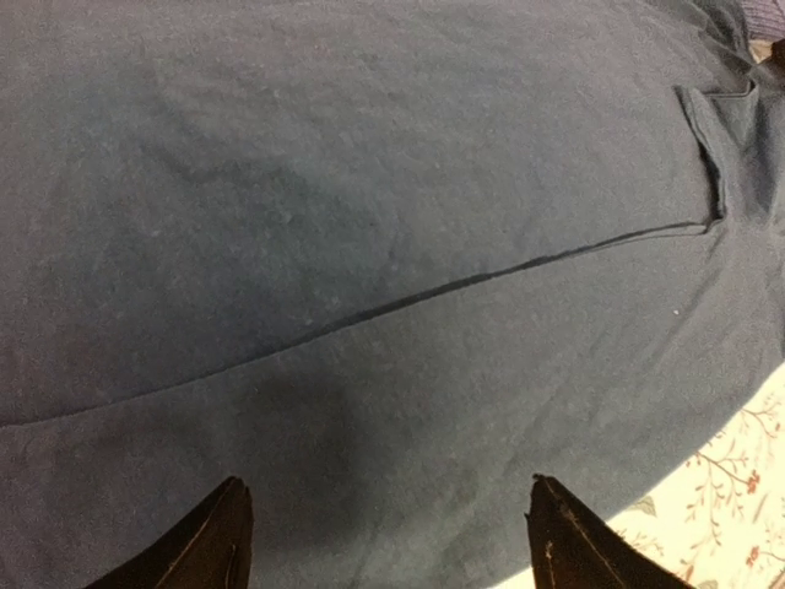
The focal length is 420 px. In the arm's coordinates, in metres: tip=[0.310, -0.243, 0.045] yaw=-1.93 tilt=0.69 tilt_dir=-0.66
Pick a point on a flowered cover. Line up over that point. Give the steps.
Flowered cover: at (709, 522)
Spot straight below the gripper: (362, 467)
Error right in the image ≈ 0.198 m
Error up in the image ≈ -0.067 m
Image right, in the arm's axes = (cos(yaw), sin(yaw)) = (cos(-1.93), sin(-1.93)) = (-0.352, -0.936)
Image up, in the arm's axes = (-sin(yaw), cos(yaw)) = (0.936, -0.352)
Move = error right × image right + error up × image up = 0.198 × (-0.352, -0.936) + (-0.067) × (0.936, -0.352) = (-0.132, -0.162) m
Goal = tip + move = (0.310, -0.243) + (-0.132, -0.162) = (0.178, -0.405) m
Length of the move = √((-0.132)² + (-0.162)²) = 0.209 m
Lined up already (within 0.02 m)? 0.209 ≥ 0.02, so no
